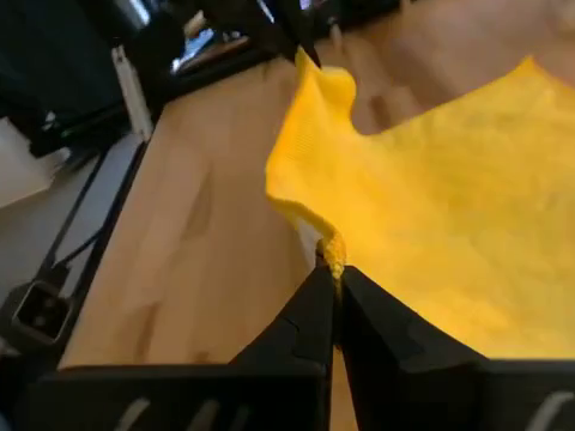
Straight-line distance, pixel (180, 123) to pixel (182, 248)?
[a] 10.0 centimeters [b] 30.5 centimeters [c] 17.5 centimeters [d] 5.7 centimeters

b

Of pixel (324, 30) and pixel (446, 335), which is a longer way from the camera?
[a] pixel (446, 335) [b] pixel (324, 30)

b

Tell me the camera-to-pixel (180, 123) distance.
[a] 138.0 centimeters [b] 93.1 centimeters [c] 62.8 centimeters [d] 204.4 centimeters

c

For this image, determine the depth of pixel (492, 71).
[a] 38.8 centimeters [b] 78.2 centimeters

a

